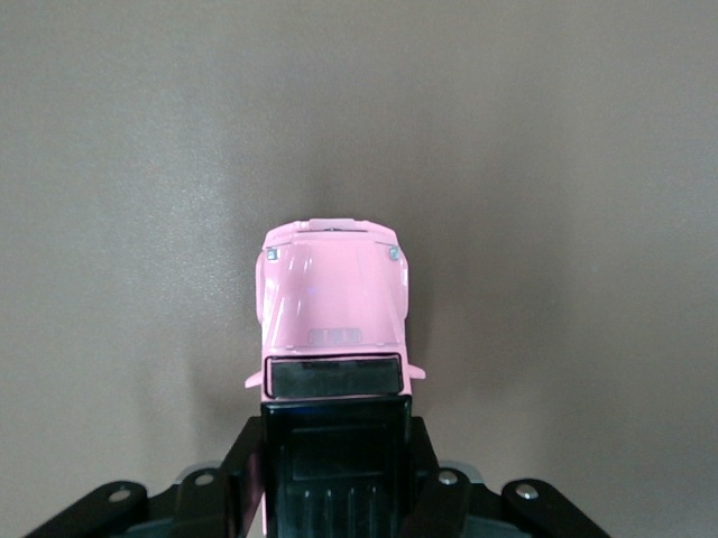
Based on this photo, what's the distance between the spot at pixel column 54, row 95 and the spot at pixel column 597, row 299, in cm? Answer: About 22.2 cm
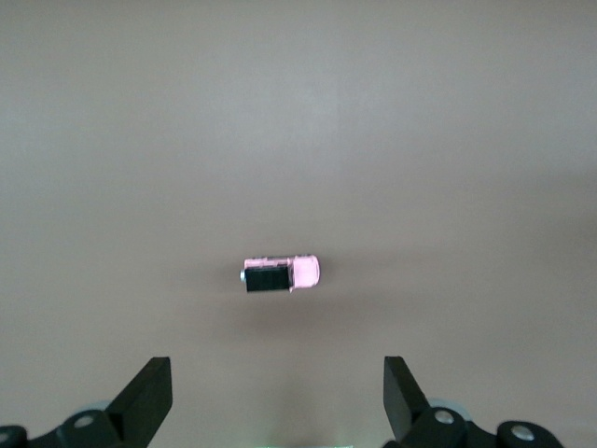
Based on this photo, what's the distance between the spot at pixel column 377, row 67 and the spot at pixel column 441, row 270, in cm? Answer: About 36.0 cm
